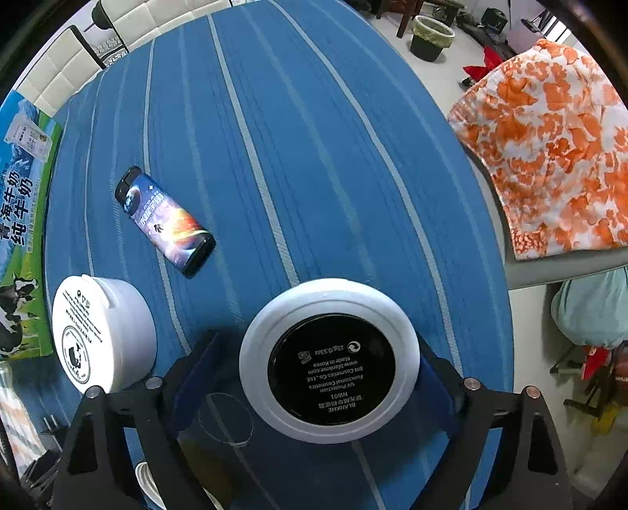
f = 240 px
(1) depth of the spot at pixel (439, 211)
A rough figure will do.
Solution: The depth is 116 mm.
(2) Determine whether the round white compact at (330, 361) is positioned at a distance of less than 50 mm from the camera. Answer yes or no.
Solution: No.
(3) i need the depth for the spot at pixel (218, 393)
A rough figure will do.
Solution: 110 mm, roughly.
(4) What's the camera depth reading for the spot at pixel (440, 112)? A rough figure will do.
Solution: It's 122 mm away.
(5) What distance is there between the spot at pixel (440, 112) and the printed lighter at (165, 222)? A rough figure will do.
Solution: They're about 183 mm apart.
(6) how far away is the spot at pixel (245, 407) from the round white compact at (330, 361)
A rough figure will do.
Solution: About 63 mm.
